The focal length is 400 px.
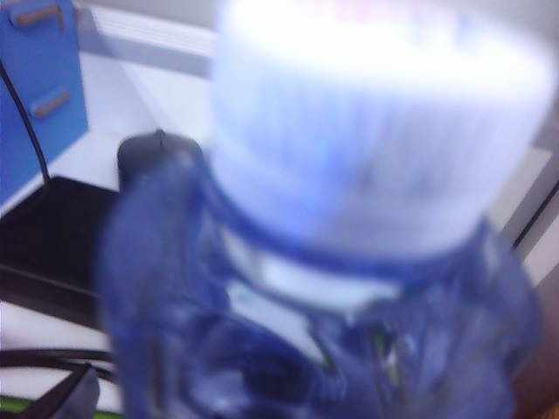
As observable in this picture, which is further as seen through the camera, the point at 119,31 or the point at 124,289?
the point at 119,31

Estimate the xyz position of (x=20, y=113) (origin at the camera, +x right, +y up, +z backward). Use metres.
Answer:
(-0.156, 0.056, -0.236)

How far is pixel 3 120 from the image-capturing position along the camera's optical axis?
248 mm

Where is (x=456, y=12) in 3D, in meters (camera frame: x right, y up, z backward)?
(0.121, 0.138, -0.282)

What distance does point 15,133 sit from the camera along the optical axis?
261 mm

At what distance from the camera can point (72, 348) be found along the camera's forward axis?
0.20 metres

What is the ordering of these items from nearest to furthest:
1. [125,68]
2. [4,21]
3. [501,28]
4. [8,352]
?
[8,352]
[4,21]
[501,28]
[125,68]

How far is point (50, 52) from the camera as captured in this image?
28.3cm

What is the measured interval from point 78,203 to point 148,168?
59 mm

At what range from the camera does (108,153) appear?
1.121 feet

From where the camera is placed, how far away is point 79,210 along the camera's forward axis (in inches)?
9.20

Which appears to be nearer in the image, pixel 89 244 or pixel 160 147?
pixel 89 244

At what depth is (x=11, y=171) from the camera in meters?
0.26

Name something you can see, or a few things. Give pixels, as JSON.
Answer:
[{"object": "blurred white cap", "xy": [376, 157]}]

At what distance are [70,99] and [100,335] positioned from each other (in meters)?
0.21

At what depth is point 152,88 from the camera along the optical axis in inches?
13.20

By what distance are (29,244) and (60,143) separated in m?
0.14

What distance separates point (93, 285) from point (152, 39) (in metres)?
0.21
